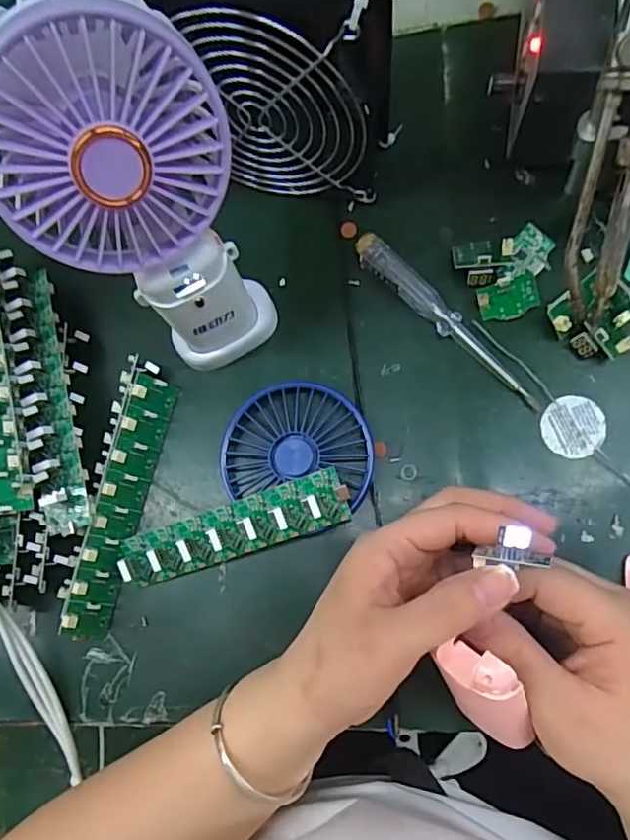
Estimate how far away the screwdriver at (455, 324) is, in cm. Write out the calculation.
Edge pixels: (354, 243), (541, 404)
Real size parallel to the image plane ~ 13.9 cm
Size in the image = sqrt((541 - 354)**2 + (404 - 243)**2) = 247 px
Focal length ~ 570 px
Distance from the camera = focal length * real size / size in the image = 570 * 13.9 / 247 = 32.1 cm
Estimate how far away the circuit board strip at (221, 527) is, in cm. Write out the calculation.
Edge pixels: (119, 573), (348, 492)
Real size parallel to the image plane ~ 14.0 cm
Size in the image = sqrt((348 - 119)**2 + (573 - 492)**2) = 243 px
Distance from the camera = focal length * real size / size in the image = 570 * 14.0 / 243 = 32.8 cm
